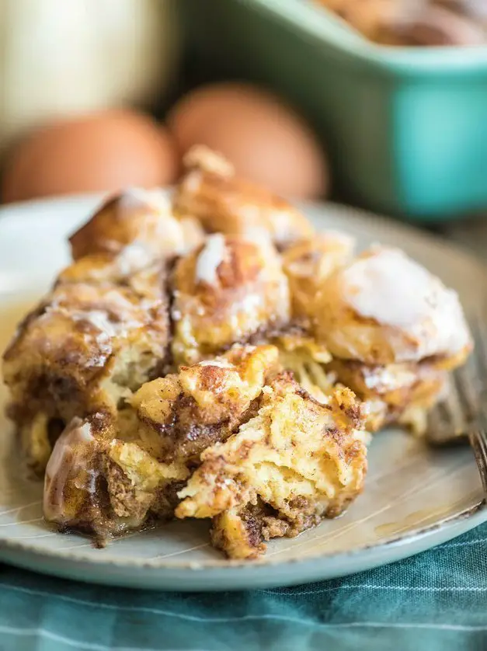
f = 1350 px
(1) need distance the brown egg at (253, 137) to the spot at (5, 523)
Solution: 18.6 centimetres
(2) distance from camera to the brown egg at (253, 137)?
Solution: 42.6 centimetres
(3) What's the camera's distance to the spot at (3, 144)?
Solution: 44.8 centimetres
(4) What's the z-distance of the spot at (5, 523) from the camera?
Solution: 27.9 centimetres
